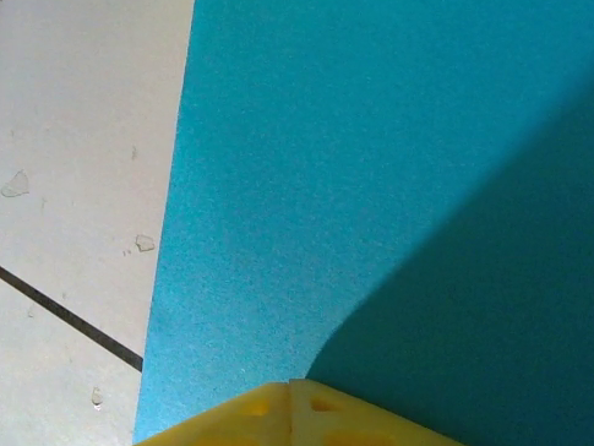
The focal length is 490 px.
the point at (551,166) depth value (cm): 6.9
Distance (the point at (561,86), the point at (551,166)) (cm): 1.1
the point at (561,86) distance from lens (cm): 6.8
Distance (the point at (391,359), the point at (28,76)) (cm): 12.2
